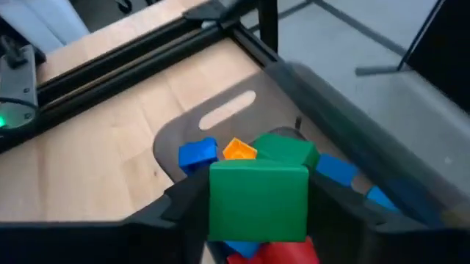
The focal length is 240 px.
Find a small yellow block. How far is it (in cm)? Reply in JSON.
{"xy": [239, 150], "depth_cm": 20.5}
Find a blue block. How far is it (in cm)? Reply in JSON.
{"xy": [333, 168], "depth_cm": 19.1}
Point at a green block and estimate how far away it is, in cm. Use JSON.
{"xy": [277, 147], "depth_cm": 21.3}
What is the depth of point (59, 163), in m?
0.29
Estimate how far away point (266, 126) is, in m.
0.26
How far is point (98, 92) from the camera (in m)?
0.33
